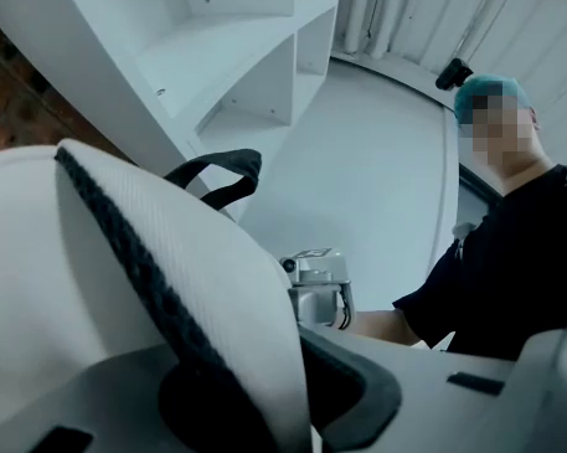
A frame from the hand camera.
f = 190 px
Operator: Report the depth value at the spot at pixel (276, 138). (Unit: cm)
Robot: roughly 49.2 cm
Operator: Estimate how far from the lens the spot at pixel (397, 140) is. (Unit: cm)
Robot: roughly 93.4 cm
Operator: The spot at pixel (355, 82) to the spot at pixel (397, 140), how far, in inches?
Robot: roughly 22.1 in
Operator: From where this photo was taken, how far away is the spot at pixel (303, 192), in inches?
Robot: roughly 32.6 in
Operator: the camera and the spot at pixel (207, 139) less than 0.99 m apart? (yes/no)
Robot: yes
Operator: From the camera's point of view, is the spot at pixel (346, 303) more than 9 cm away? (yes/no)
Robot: yes
